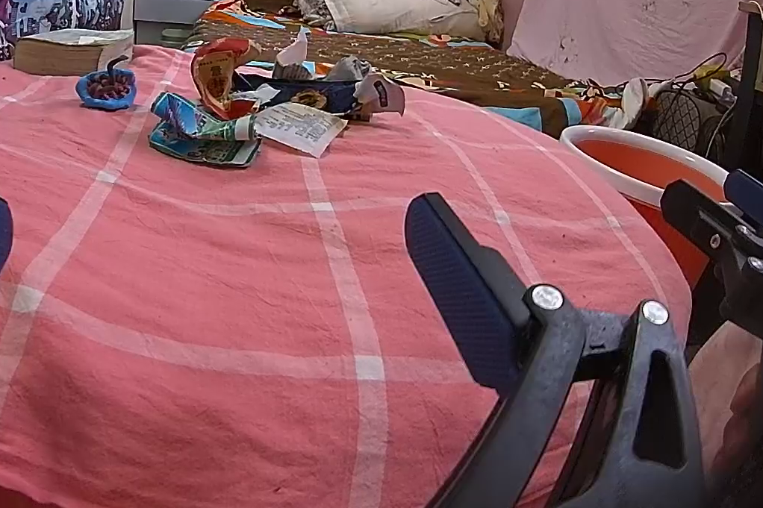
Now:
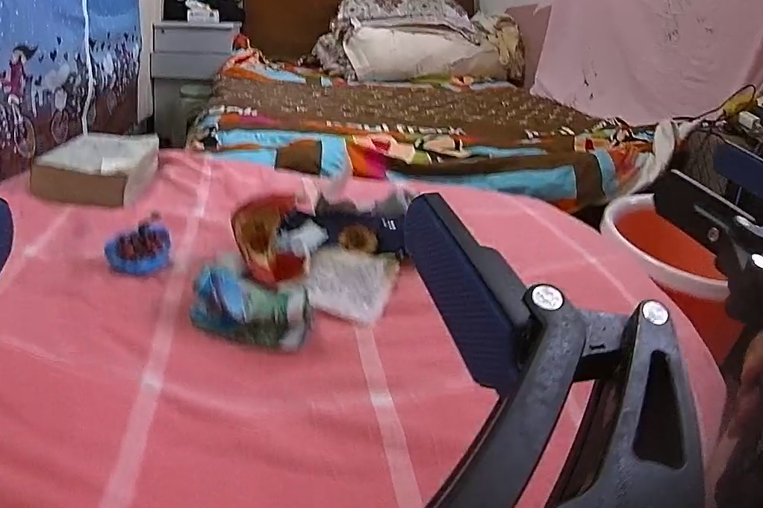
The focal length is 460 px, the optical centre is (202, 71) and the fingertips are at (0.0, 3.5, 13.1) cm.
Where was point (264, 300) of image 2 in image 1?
[216, 123]
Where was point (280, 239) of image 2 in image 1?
[236, 91]
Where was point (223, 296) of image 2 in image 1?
[179, 117]
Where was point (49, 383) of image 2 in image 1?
[14, 169]
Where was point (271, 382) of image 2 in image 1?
[218, 189]
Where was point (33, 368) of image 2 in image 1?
[2, 159]
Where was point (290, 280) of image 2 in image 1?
[241, 117]
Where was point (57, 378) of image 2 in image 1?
[22, 167]
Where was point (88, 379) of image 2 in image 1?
[50, 169]
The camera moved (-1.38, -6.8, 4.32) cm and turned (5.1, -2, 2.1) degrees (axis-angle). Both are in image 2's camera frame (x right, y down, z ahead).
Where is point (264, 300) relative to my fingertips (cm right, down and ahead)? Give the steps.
Same point in image 1: (216, 123)
Lens distortion: too large to triangulate
Depth by eye ~ 22.4 cm
Right of the camera ~ 3.3 cm
Down from the camera ~ 12.3 cm
Offset = (right, down, depth) - fingertips = (3.3, 12.3, 22.4) - (0.0, 3.5, 13.1) = (3.3, 8.8, 9.3) cm
Between the fingers? no
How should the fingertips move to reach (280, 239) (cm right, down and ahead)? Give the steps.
Same point in image 1: (236, 91)
Lens distortion: too large to triangulate
Depth by eye ~ 29.6 cm
Right of the camera ~ 5.3 cm
Down from the camera ~ 11.5 cm
Offset = (right, down, depth) - fingertips = (5.3, 11.5, 29.6) - (0.0, 3.5, 13.1) = (5.3, 8.0, 16.5) cm
Between the fingers? no
